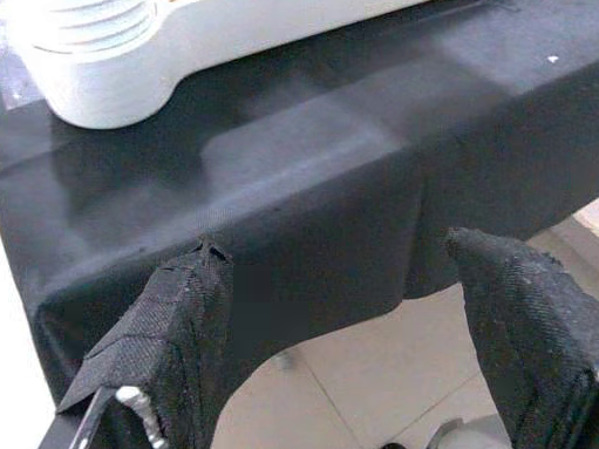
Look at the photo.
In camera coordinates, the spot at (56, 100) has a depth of 7.5 inches.
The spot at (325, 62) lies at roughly 9.8 inches from the camera.
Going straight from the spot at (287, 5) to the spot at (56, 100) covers 4.6 inches.
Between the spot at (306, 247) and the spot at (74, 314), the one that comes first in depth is the spot at (74, 314).
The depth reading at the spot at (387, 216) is 8.6 inches.
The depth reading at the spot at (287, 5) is 9.2 inches.
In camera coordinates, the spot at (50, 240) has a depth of 6.9 inches.
